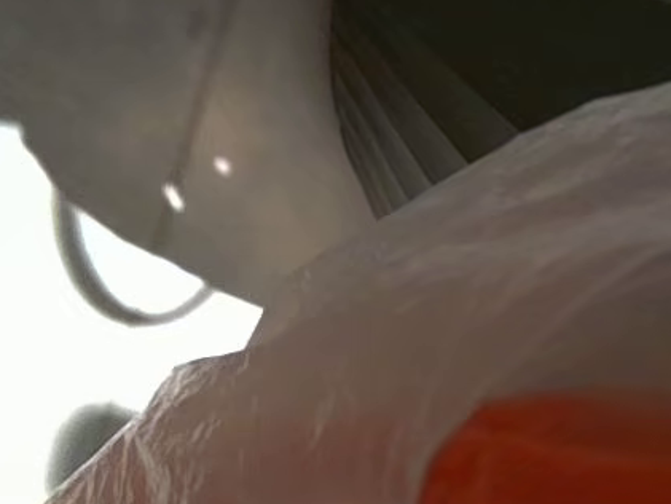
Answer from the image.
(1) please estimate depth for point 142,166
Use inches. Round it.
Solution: Roughly 14 inches.
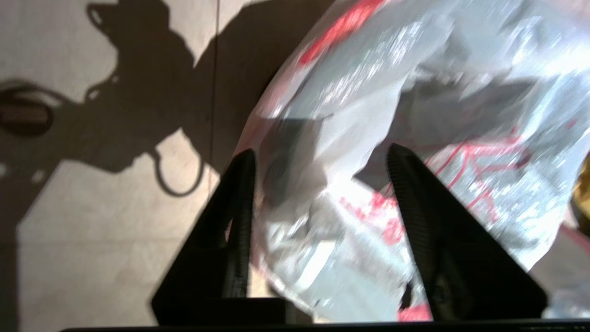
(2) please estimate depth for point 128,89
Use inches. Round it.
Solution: Roughly 15 inches.
